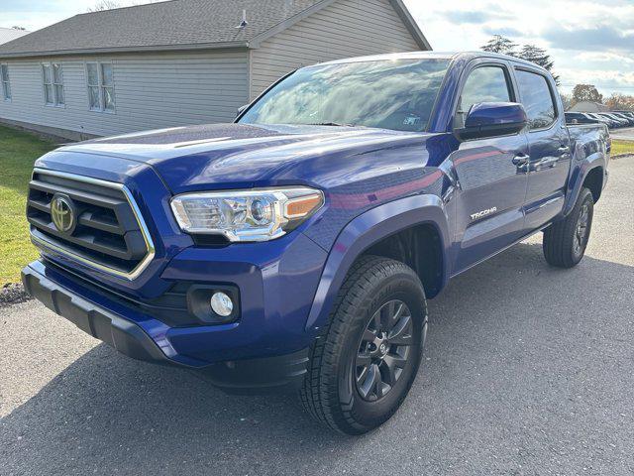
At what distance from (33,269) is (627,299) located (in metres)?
4.56

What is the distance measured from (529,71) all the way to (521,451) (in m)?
3.18

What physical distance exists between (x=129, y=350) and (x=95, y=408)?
0.92m

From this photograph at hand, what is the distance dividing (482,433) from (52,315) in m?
3.10

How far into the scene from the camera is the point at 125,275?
7.17ft

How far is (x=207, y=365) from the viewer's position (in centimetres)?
215

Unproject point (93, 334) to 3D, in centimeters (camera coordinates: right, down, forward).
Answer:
(-99, 43, 232)

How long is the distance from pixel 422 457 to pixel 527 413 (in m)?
0.74

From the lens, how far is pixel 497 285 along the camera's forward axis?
15.9 ft

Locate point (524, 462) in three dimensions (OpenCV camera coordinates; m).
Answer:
(0.96, 1.04, 2.43)

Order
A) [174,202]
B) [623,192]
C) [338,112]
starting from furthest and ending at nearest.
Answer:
[623,192]
[338,112]
[174,202]

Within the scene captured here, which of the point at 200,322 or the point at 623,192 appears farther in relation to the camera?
the point at 623,192

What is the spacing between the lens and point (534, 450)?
2.51 metres

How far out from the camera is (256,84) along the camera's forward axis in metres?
12.3

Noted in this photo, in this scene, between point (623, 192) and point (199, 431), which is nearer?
point (199, 431)

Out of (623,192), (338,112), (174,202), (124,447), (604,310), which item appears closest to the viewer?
(174,202)

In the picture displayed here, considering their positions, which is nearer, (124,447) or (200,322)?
(200,322)

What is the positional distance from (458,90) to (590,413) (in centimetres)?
199

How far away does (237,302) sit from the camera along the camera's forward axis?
203cm

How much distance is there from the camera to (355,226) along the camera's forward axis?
2.28 m

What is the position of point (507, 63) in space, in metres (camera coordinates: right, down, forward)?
(1.45, -1.32, 3.98)

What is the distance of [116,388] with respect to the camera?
300 cm

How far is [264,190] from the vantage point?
2.08m
